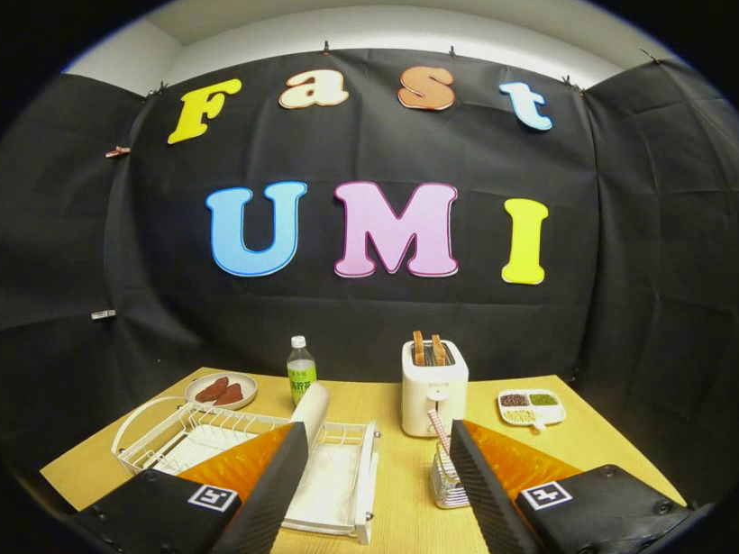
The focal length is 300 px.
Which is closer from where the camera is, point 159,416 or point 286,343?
point 159,416

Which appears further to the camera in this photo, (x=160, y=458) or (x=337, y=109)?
(x=337, y=109)

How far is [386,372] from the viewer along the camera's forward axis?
844 millimetres

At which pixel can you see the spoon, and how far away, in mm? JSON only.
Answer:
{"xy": [439, 428], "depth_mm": 359}

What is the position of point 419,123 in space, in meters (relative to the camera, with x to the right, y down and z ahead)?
(0.144, -0.546, 0.785)

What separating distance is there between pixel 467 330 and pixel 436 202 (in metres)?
0.441

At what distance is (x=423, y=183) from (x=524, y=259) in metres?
0.405

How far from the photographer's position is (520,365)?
2.772 feet

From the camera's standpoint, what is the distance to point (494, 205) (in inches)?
31.69

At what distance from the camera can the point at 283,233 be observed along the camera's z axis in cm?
81.3

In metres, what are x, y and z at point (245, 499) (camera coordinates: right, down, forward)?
(-0.042, 0.080, 0.062)

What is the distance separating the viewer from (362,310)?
2.728ft

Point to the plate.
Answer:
(310, 413)

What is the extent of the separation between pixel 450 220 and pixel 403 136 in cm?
32.6

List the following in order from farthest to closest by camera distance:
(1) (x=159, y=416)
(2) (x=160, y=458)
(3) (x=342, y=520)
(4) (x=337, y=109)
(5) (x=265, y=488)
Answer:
1. (4) (x=337, y=109)
2. (1) (x=159, y=416)
3. (2) (x=160, y=458)
4. (3) (x=342, y=520)
5. (5) (x=265, y=488)

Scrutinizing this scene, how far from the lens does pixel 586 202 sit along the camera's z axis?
0.799 meters

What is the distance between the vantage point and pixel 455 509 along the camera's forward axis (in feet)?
0.905

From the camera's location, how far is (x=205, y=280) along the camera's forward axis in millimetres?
834

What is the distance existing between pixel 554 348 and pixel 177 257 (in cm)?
131.8
